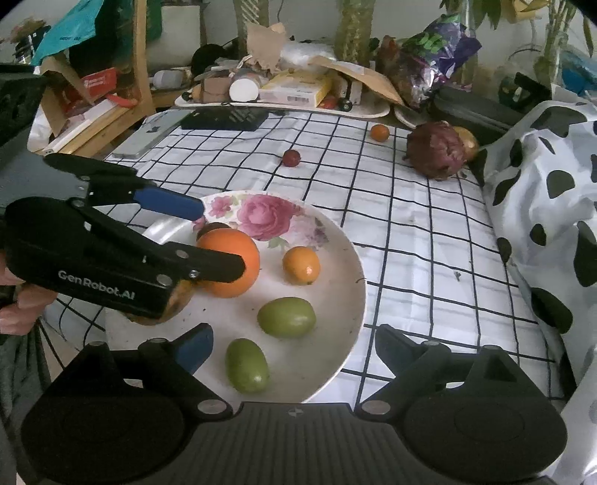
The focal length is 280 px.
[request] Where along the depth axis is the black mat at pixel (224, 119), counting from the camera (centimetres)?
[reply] About 40.3 cm
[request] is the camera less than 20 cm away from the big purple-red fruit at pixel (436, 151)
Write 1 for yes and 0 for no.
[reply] 0
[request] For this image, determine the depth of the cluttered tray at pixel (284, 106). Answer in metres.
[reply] About 0.420 m
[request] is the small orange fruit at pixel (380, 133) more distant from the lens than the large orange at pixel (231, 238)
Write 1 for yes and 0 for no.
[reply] 1
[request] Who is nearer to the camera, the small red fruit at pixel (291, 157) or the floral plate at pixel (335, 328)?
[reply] The floral plate
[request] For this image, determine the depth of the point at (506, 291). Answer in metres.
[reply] About 0.214 m
